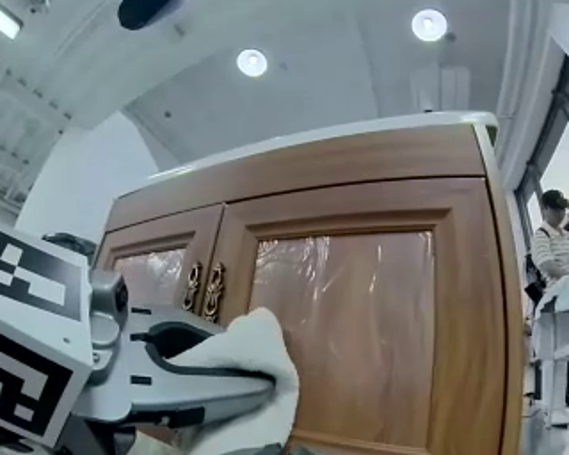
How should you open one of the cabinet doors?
Grasp its ornate handle and pull gently.
Tell me the distance between pixel (141, 281) and the cloth at (244, 351).
About 26.0 cm.
Compute the depth of the cloth at (244, 351) in camera coordinates.
About 16.9 cm.
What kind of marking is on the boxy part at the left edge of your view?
It has black and white square patterns, like fiducial markers.
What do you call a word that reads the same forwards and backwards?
A word that reads the same both ways is called a palindrome.
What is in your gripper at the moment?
A white cloth.
